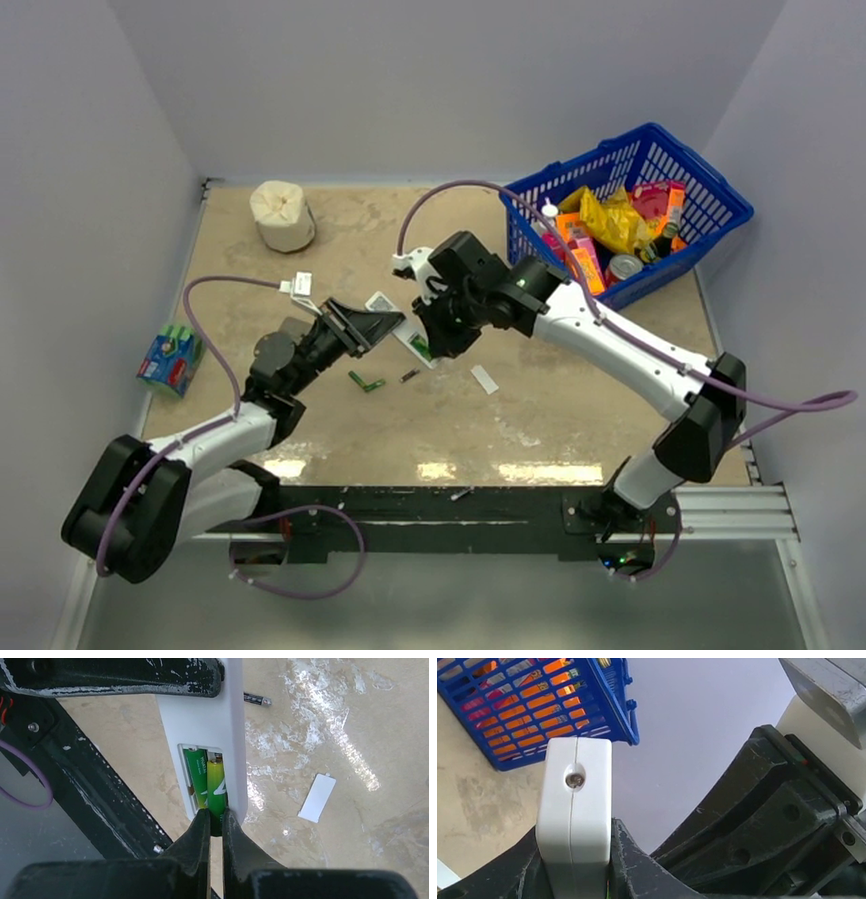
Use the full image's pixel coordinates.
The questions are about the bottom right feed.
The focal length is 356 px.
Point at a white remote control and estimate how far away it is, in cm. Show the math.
Location: (575, 820)
Endpoints: (538, 843), (610, 845)
Apparent size = √((610 - 538)² + (845 - 843)²) = 72 px
True size ≈ 1.9 cm
Distance = focal length × true size / apparent size = 356 × 1.9 / 72 = 9.4 cm
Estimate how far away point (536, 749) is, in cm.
49.4
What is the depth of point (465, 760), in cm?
45.4
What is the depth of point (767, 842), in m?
0.163
